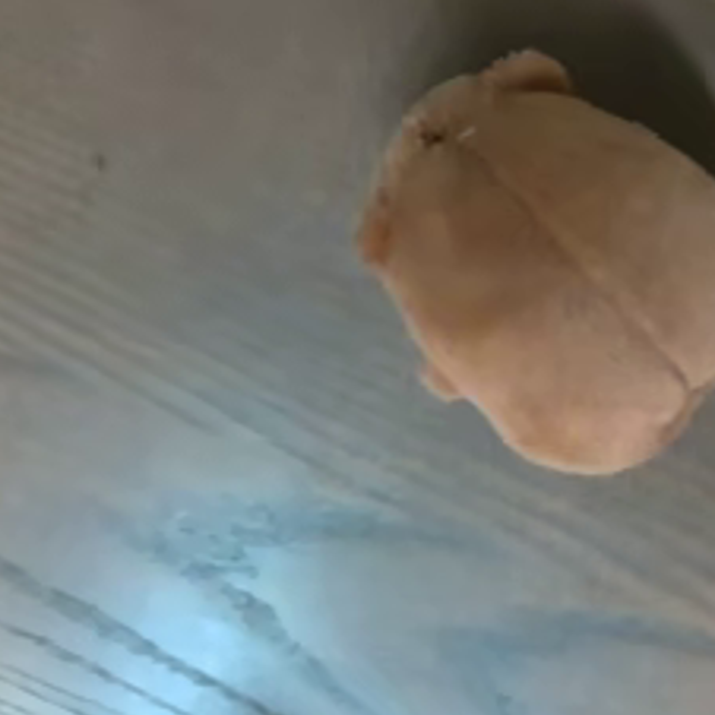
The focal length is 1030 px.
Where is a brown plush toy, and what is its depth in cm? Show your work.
Pixel: (564, 254)
Opposite edges: (387, 148), (714, 387)
Apparent size = sqrt((714 - 387)^2 + (387 - 148)^2) = 405 px
Physical size: about 10.3 cm
Depth = focal length * physical size / apparent size = 1030 * 10.3 / 405 = 26.2 cm
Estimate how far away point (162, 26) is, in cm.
32.6
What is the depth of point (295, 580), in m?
0.334
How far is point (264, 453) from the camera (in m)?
0.332
